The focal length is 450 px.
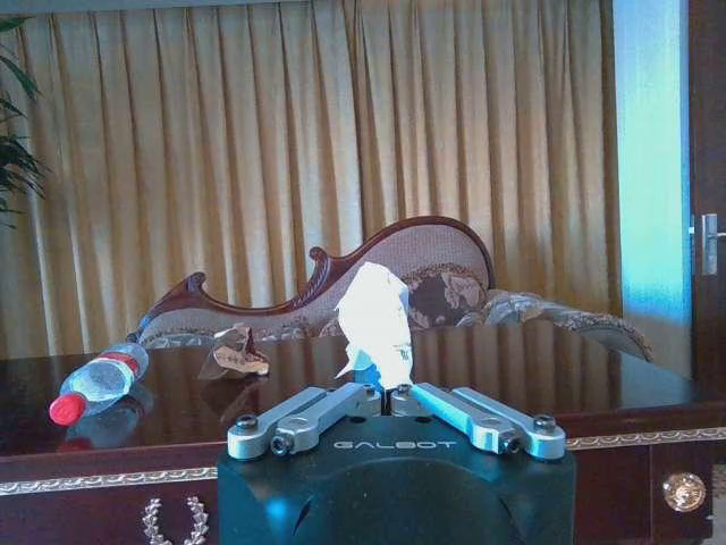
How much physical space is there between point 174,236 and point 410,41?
1783 mm

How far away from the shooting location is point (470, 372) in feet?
1.983

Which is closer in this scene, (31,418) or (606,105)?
(31,418)

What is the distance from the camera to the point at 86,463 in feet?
1.491

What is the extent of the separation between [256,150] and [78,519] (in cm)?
231.5

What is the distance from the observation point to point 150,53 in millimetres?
2482

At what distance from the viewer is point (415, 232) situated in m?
2.054

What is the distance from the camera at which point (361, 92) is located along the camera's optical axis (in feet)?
8.404

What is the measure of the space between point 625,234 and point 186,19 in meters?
2.632

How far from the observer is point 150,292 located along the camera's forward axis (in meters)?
2.593

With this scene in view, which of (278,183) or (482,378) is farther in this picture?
(278,183)

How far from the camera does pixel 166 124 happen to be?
2.515 metres

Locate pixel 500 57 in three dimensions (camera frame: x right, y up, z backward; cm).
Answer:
(84.1, 128.0, -259.4)

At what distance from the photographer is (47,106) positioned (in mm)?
2476

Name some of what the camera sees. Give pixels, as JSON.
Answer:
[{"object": "white crumpled paper wad", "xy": [374, 321]}]

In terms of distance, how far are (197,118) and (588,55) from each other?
2322 mm

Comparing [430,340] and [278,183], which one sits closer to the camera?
[430,340]

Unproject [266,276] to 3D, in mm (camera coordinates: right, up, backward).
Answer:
(-537, -11, -2594)
